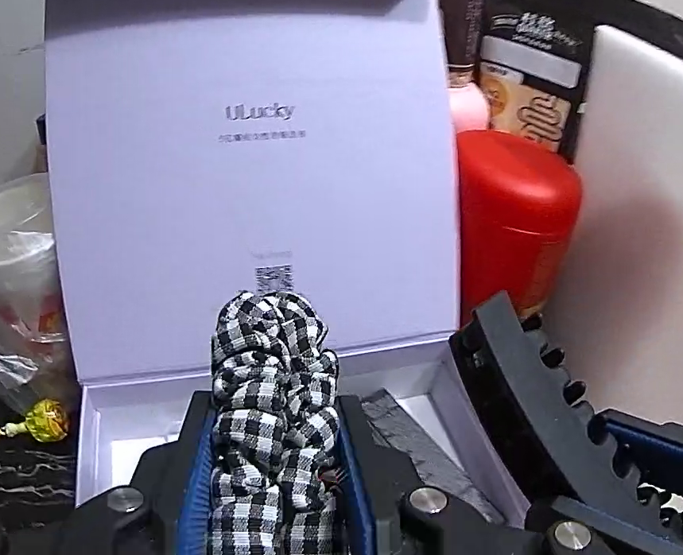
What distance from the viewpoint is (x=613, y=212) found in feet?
0.901

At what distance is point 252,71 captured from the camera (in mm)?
234

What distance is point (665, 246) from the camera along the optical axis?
0.240m

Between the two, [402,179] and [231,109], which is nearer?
[231,109]

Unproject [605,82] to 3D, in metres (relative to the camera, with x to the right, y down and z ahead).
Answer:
(0.165, -0.117, 0.250)

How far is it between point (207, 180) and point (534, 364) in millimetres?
181

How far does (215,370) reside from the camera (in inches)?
4.53

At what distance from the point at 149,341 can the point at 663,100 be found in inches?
12.29

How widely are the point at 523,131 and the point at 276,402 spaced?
0.328 metres

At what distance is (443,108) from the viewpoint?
27.0 centimetres

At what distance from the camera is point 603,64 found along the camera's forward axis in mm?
246

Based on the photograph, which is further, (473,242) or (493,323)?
(473,242)

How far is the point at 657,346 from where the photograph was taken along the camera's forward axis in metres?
0.257

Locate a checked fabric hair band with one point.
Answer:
(273, 459)

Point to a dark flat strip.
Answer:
[417, 452]

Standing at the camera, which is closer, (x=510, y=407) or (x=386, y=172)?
(x=510, y=407)

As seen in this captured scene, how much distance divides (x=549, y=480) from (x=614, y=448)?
0.024 meters

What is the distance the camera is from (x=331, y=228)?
0.856 feet

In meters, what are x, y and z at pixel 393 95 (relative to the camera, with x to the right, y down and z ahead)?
(0.031, -0.101, 0.259)
